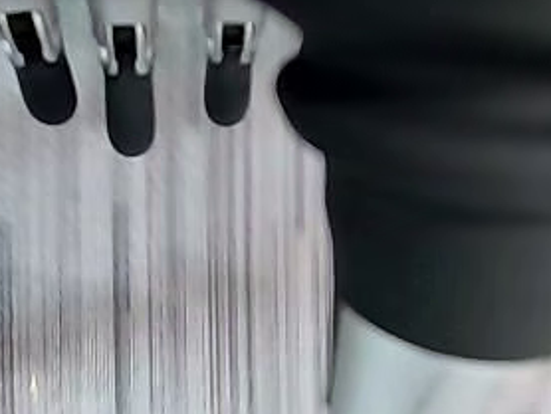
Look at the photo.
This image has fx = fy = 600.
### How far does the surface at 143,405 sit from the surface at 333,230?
55.8 centimeters

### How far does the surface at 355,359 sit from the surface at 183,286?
54.7 centimeters

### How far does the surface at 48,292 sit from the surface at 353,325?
52.7 centimeters

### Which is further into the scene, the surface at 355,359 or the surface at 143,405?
The surface at 143,405

